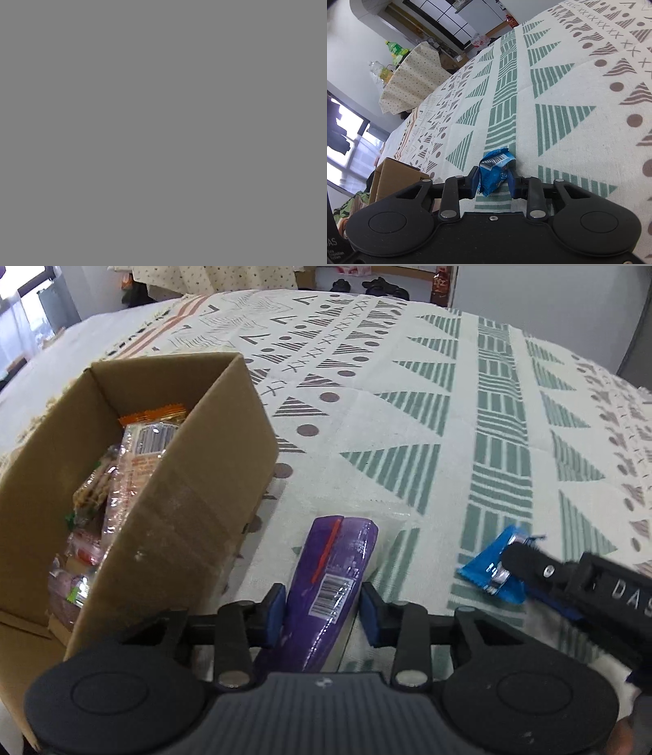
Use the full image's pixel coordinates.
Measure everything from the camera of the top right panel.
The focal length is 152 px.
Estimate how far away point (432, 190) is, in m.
0.084
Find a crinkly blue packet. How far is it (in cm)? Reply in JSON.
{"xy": [494, 172], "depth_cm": 12.9}
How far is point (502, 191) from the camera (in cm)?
14.9
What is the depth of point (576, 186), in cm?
7.9
